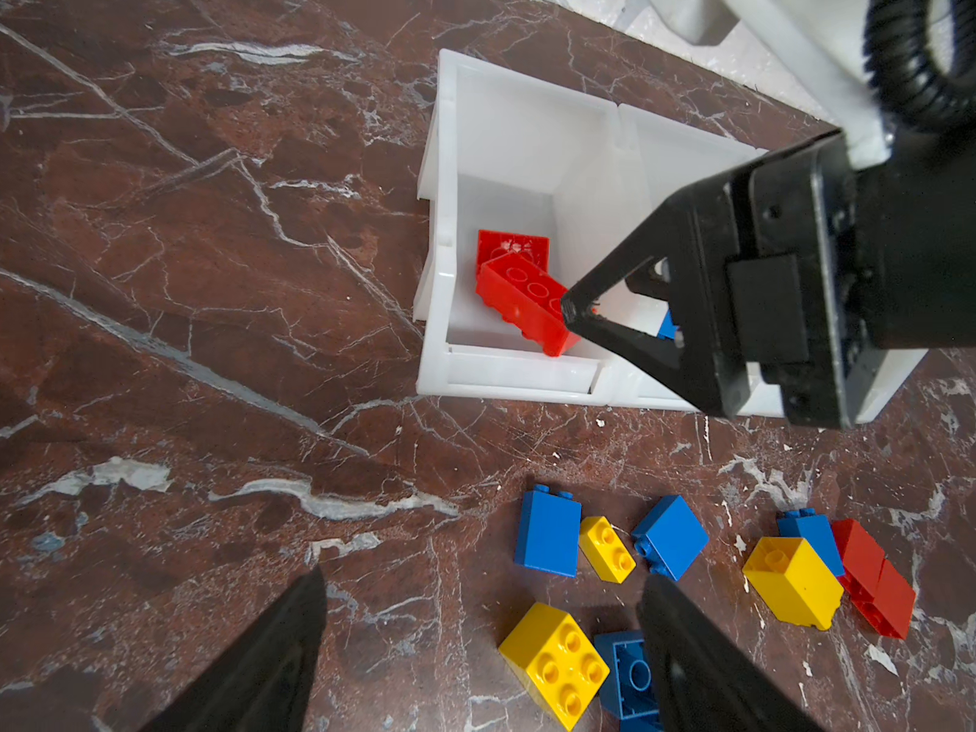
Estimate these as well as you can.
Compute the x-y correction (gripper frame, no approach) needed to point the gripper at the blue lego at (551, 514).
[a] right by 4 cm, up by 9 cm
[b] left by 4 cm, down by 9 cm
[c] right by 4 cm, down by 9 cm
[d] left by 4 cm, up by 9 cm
c
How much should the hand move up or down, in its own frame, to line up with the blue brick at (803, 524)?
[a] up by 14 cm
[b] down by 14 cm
b
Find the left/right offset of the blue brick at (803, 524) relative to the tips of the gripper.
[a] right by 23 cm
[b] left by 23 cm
a
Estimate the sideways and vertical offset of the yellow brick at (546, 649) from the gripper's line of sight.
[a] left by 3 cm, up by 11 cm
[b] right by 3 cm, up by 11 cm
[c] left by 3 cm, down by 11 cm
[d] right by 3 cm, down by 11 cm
d
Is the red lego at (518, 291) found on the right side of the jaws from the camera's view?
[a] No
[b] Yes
b
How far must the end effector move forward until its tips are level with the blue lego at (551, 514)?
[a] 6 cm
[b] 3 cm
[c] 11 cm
c
